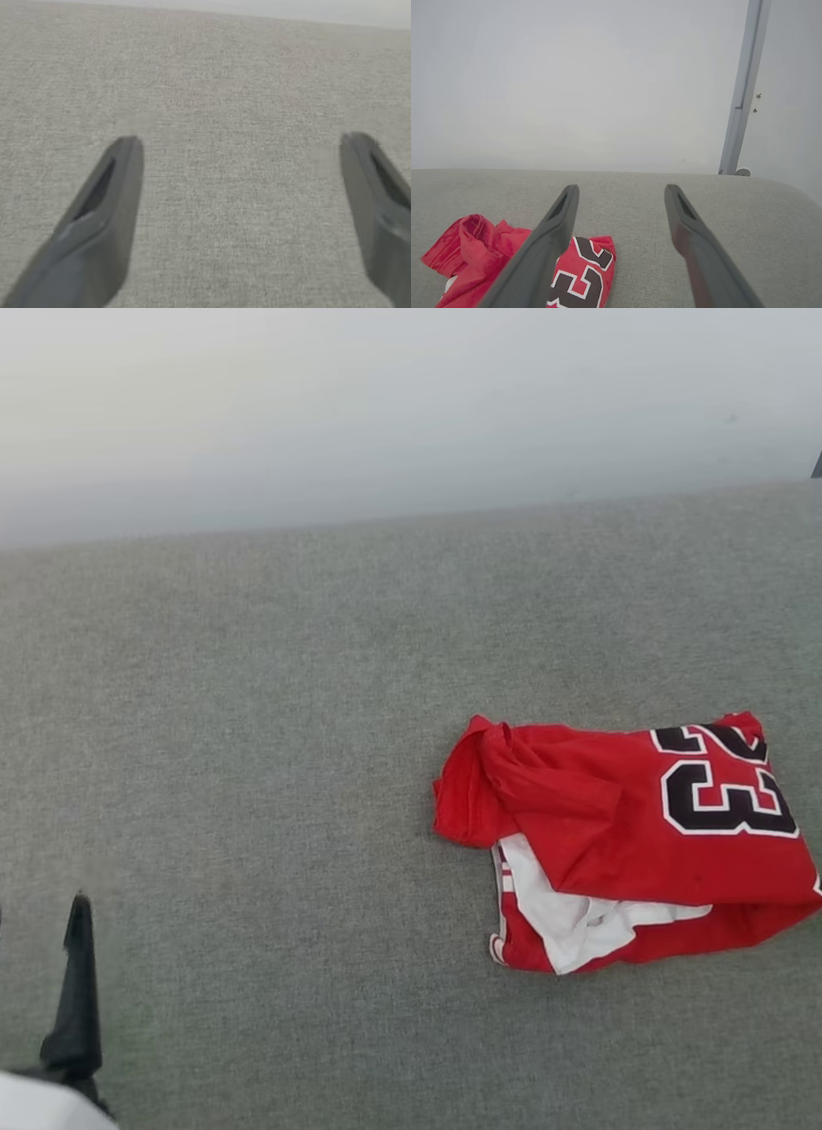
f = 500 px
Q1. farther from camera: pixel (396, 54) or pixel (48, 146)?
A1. pixel (396, 54)

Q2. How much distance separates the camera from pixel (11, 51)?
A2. ~34.9 cm

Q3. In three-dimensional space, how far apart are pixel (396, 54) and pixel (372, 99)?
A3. ~8.7 cm

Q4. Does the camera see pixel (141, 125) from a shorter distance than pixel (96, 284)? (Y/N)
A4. N

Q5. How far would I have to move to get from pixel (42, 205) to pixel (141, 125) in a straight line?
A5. ~7.1 cm

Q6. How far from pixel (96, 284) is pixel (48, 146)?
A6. ~20.6 cm

